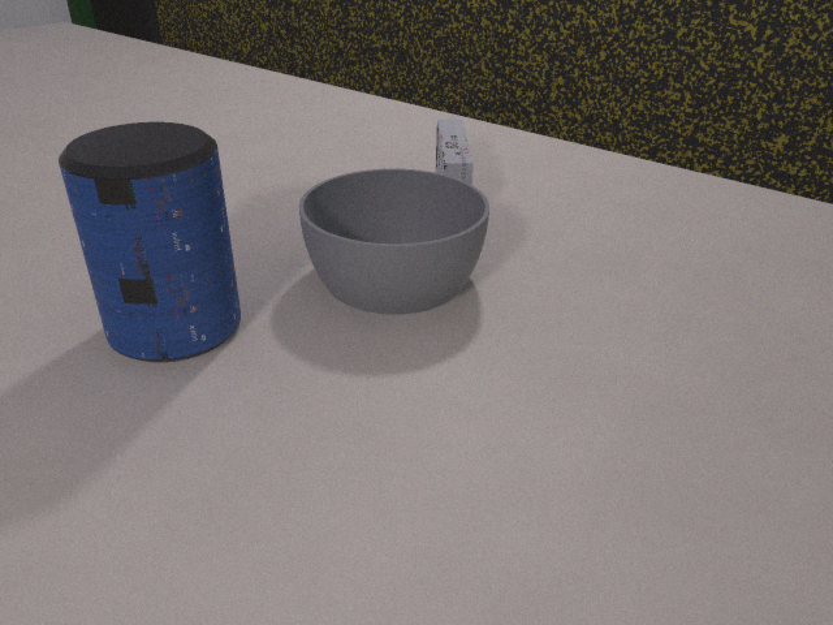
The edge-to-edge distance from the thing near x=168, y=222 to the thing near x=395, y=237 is 4 cm.
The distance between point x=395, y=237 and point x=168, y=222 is 19 cm.
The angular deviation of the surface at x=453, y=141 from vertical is 90 degrees.
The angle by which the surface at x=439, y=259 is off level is 85 degrees.
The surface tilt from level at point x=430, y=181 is 87 degrees.
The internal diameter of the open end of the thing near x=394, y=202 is 11 cm.
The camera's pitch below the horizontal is 32 degrees.
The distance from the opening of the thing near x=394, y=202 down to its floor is 5 cm.
